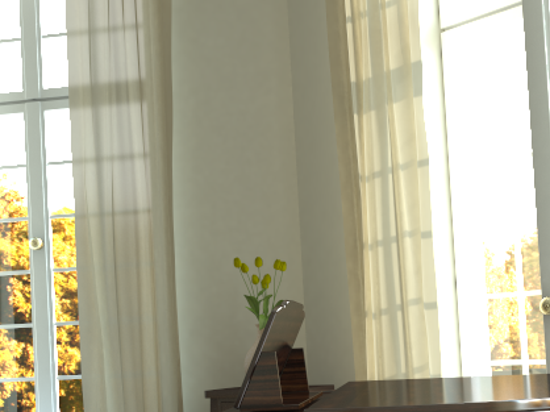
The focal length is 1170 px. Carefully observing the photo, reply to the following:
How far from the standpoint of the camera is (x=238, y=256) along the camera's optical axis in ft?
18.9

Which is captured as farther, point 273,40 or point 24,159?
point 24,159

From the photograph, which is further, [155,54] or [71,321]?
[71,321]

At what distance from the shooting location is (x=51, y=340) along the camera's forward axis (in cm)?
615

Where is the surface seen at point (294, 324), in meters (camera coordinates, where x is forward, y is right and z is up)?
(3.40, 0.05, -0.34)

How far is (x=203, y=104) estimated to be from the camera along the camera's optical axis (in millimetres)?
5869

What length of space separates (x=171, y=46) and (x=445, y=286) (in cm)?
183

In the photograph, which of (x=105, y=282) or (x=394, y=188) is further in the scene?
(x=105, y=282)

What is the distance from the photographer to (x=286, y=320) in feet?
10.4

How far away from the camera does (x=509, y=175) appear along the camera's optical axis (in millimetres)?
5137

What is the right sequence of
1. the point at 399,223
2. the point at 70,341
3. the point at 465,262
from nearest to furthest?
1. the point at 399,223
2. the point at 465,262
3. the point at 70,341

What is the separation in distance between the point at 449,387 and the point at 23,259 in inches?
141

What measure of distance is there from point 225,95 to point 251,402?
10.3ft

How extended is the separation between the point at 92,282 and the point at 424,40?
1.93 m

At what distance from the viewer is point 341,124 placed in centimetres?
525

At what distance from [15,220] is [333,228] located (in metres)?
1.83

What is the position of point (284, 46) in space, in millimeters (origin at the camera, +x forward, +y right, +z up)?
(5850, 43, 782)

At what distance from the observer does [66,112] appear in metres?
6.29

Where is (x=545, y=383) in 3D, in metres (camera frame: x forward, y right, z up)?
(3.16, 0.71, -0.47)

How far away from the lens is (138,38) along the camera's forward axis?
226 inches

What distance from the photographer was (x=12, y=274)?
6.22 meters

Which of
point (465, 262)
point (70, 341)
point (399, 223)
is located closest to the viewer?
point (399, 223)

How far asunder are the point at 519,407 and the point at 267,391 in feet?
2.19
